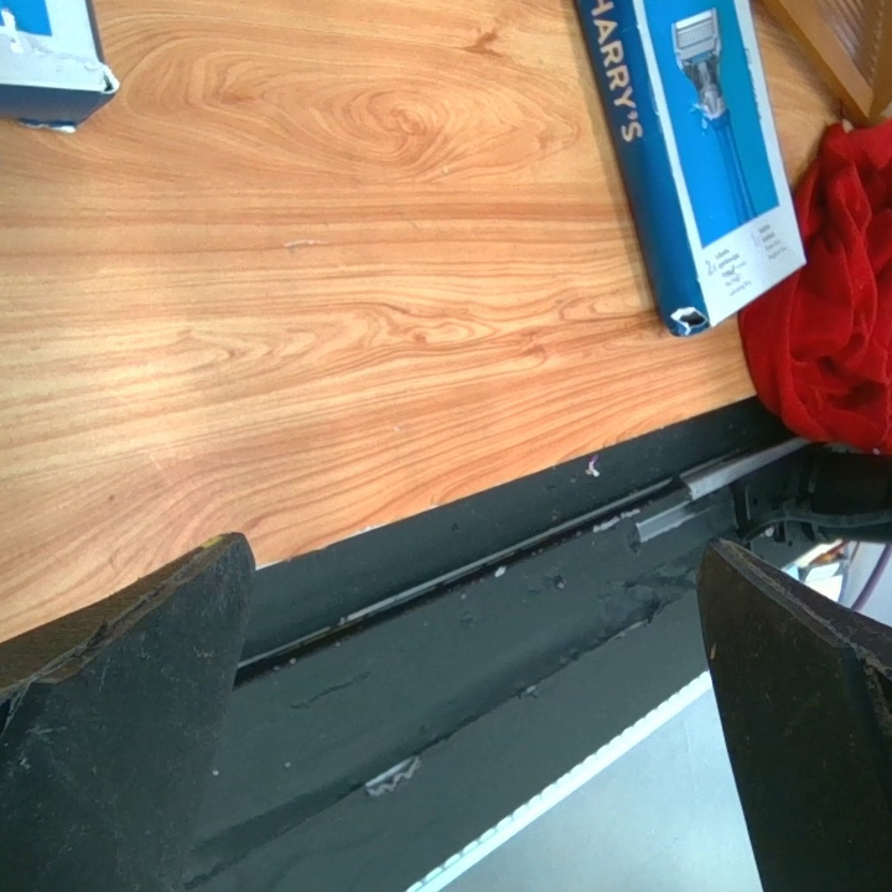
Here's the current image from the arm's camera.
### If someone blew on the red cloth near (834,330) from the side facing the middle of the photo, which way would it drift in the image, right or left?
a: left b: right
b

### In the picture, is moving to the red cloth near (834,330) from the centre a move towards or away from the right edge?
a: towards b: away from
a

